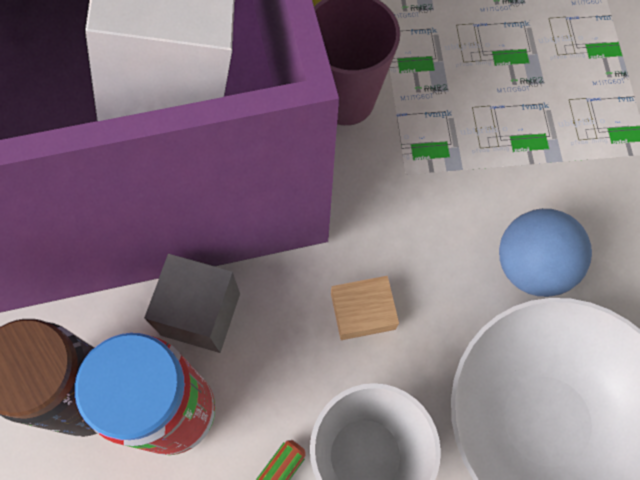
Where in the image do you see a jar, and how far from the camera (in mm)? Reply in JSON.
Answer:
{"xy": [144, 395], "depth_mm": 388}

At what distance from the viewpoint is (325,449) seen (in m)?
0.48

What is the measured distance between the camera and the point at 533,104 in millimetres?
611

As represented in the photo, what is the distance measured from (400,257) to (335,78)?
150mm

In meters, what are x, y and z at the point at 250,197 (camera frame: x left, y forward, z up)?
(0.044, 0.449, 0.027)

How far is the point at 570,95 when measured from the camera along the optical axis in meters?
0.61

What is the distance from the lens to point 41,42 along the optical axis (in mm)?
623

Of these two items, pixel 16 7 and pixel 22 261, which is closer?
pixel 22 261

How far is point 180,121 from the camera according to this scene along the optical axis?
353mm

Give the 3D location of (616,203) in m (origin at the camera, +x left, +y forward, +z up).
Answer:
(-0.245, 0.581, 0.030)

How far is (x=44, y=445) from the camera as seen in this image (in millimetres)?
510

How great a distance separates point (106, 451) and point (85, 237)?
16.7cm

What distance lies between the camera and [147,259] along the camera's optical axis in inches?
20.04

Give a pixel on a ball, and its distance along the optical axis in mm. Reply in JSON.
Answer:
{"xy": [545, 252], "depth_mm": 498}

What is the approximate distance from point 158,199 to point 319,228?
0.15m

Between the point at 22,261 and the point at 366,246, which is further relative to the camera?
the point at 366,246

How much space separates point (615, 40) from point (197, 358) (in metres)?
0.46

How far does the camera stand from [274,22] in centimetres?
47.1

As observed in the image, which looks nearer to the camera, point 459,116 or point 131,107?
point 131,107
